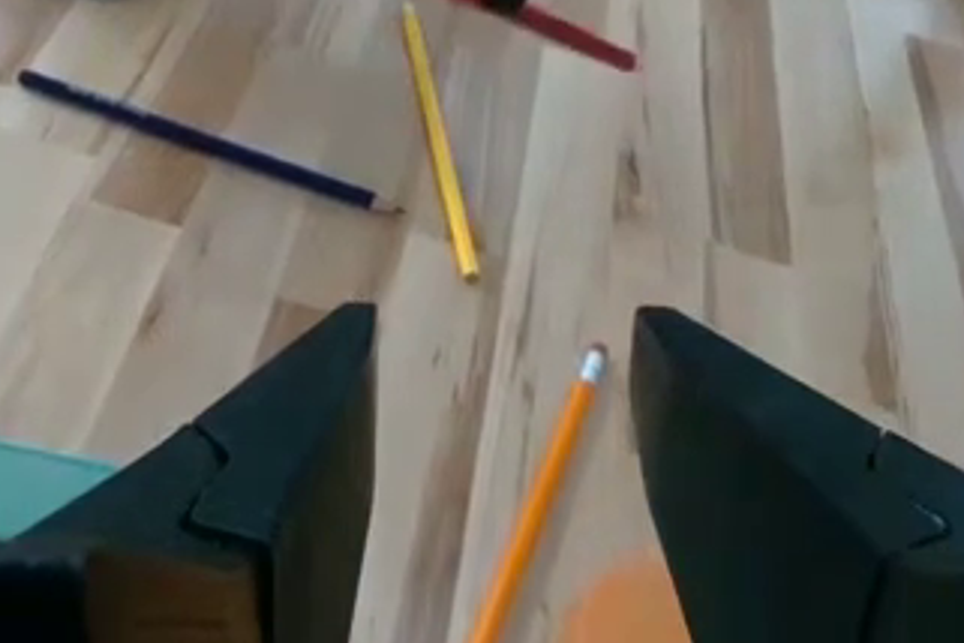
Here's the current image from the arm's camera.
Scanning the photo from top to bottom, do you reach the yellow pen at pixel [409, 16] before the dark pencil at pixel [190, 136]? Yes.
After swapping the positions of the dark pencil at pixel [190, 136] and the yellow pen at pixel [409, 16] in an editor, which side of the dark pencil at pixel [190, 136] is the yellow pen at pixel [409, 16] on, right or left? Left.
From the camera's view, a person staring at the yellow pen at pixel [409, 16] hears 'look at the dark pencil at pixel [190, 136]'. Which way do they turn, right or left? Left.
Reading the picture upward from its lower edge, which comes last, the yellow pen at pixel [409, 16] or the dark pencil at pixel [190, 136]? The yellow pen.
